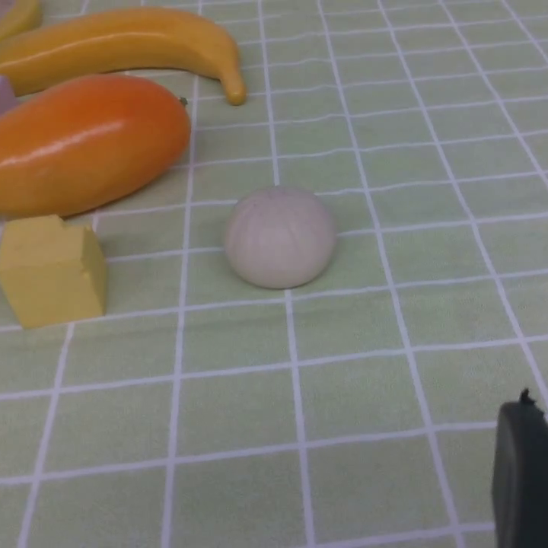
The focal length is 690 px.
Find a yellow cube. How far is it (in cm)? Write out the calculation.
Pixel: (52, 271)
Endpoints: (42, 217), (60, 322)
Size in pixels = sqrt((60 - 42)**2 + (322 - 217)**2) = 107 px
Physical size ~ 4.8 cm
Distance from the camera = focal length * physical size / size in pixels = 690 * 4.8 / 107 = 31.0 cm
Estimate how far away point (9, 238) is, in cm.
30.2
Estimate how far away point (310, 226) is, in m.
0.310
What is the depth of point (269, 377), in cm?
28.4
